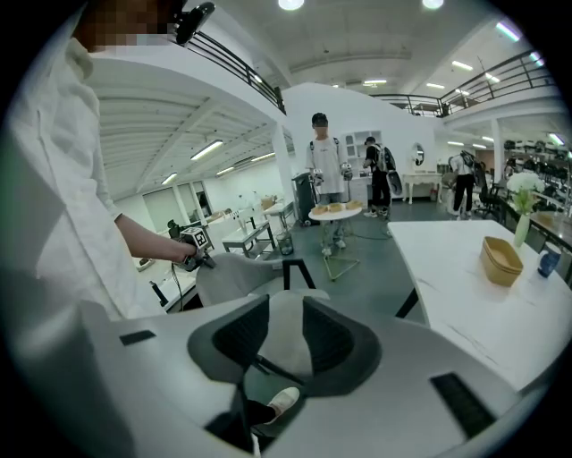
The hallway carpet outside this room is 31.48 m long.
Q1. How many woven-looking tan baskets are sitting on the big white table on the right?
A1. There is one tan basket on that table.

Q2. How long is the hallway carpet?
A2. 31.48 m

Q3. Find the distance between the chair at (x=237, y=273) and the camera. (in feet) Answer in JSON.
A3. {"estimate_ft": 2.1}

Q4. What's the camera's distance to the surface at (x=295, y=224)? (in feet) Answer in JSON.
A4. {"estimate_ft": 10.0}

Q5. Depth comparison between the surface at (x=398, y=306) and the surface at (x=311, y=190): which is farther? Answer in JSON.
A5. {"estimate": "surface at (x=311, y=190)"}

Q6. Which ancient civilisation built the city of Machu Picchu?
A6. Machu Picchu was built by the Inca in the fifteenth century.

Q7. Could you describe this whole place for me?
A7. This is a bright, white-walled indoor workspace with long ceiling lights and a railed upper level. Several people are standing around, some wearing backpacks, among white tables and chairs. A person in a white shirt is close by on the left, and a large white table with a basket and a green plant is on the right.

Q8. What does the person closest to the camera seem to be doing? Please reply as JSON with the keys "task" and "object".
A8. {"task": "reaching out to handle a seat with a hand-held device", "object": "grey chair"}

